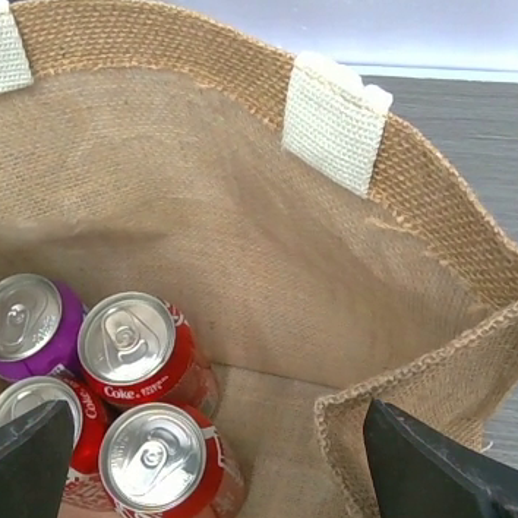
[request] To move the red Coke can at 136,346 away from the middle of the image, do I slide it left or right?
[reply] left
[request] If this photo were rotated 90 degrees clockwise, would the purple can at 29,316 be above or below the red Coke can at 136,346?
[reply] above
